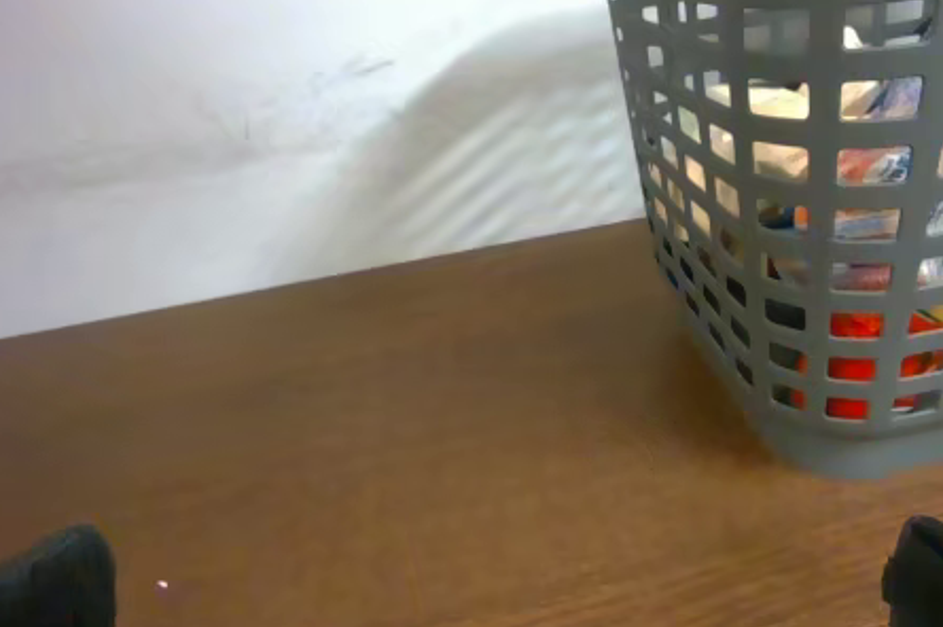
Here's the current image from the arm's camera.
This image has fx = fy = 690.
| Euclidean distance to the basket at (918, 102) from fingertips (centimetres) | 19.1 |
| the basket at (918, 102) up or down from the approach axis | up |
